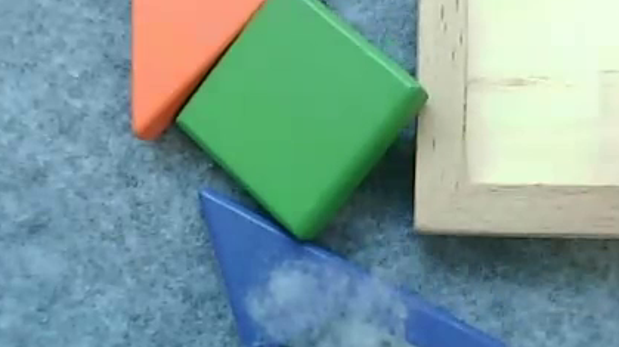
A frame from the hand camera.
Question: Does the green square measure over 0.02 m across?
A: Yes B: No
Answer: A: Yes

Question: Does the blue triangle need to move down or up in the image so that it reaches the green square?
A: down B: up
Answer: B: up

